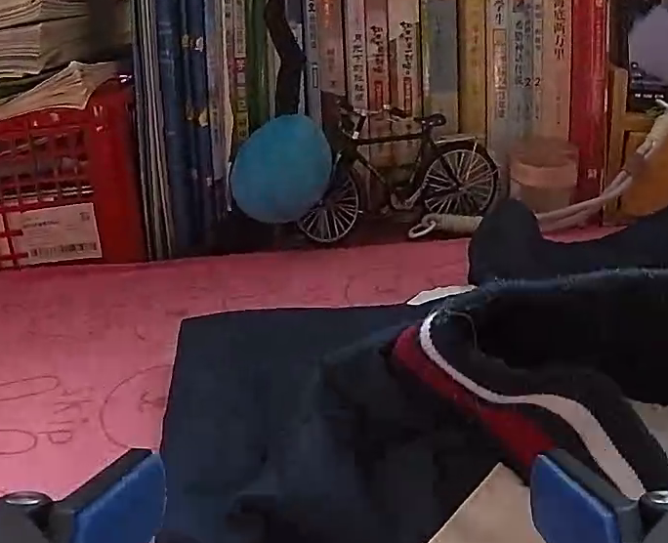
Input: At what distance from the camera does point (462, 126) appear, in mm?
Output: It's about 570 millimetres away.
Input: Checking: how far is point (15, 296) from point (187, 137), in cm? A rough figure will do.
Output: About 17 centimetres.
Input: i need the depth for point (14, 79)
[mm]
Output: Depth: 416 millimetres.
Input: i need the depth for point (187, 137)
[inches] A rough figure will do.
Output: The depth is 20 inches.
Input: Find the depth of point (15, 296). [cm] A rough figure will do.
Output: 48 centimetres.
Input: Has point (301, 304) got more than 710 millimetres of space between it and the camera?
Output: No.
